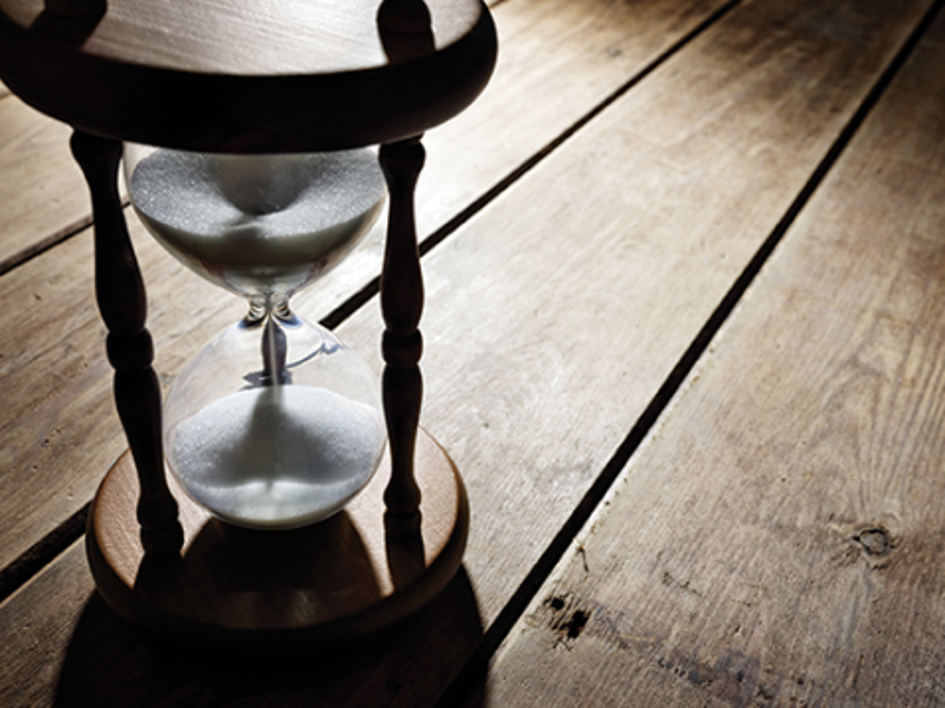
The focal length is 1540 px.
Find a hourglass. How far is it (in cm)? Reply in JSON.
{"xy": [275, 358], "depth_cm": 43.2}
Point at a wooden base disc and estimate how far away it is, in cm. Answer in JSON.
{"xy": [281, 564], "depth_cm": 43.4}
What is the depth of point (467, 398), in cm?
52.7
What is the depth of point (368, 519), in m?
0.45
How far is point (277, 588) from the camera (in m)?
0.43
